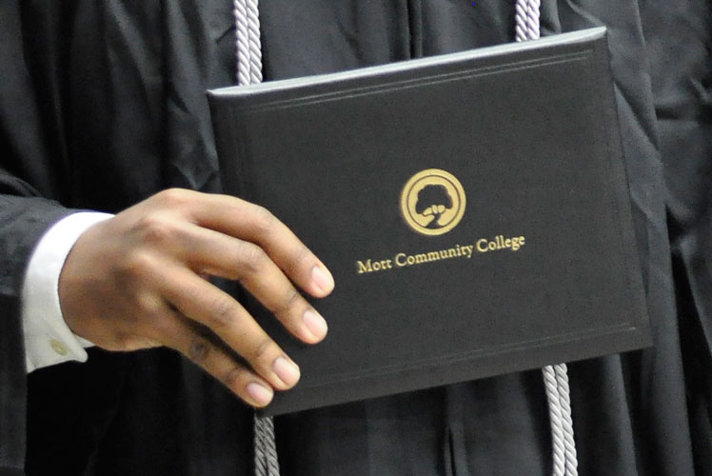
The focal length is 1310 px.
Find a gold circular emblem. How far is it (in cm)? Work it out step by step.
Location: (432, 202)
Endpoints: (425, 233), (441, 170)
Span in pixels = sqrt((441 - 425)^2 + (233 - 170)^2) = 65 px
Real span ≈ 3.8 cm
Depth = focal length * real span / span in pixels = 1310 * 3.8 / 65 = 76.6 cm
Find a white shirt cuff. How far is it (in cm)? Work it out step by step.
Location: (47, 296)
Endpoints: (41, 366), (64, 218)
Span in pixels = sqrt((64 - 41)^2 + (366 - 218)^2) = 150 px
Real span ≈ 9.1 cm
Depth = focal length * real span / span in pixels = 1310 * 9.1 / 150 = 79.5 cm
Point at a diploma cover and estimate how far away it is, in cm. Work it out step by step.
Location: (445, 211)
Endpoints: (224, 185), (631, 230)
Span in pixels = sqrt((631 - 224)^2 + (230 - 185)^2) = 409 px
Real span ≈ 24.0 cm
Depth = focal length * real span / span in pixels = 1310 * 24.0 / 409 = 76.9 cm
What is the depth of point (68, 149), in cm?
88.0
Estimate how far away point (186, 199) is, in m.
0.73
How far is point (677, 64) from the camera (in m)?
0.90
